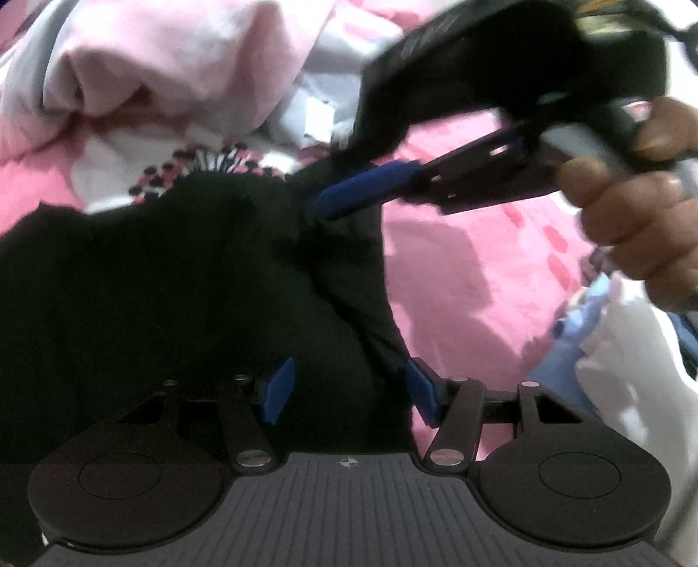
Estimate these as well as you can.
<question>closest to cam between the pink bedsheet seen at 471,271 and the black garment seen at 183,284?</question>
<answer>The black garment</answer>
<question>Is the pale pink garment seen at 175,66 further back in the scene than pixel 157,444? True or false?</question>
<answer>True</answer>
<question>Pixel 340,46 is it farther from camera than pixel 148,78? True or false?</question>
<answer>True</answer>
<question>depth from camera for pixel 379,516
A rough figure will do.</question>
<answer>5 cm</answer>
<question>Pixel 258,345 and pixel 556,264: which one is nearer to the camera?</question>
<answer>Pixel 258,345</answer>
